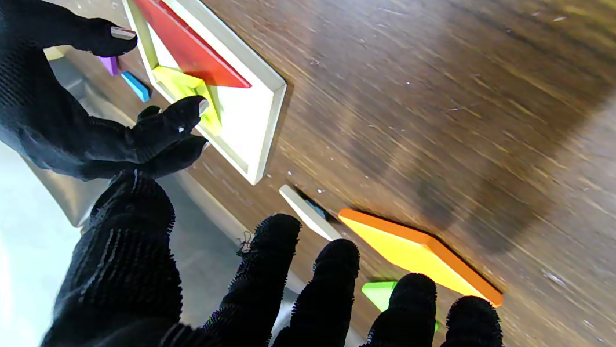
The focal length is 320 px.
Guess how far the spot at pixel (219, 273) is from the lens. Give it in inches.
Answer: approximately 21.0 in
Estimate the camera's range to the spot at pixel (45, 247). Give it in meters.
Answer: approximately 0.525 m
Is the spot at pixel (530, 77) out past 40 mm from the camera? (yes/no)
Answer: yes
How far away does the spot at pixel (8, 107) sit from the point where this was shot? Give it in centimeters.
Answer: approximately 16.9 cm
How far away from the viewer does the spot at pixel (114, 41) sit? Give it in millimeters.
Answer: approximately 194 mm
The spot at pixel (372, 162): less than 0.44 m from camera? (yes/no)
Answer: yes
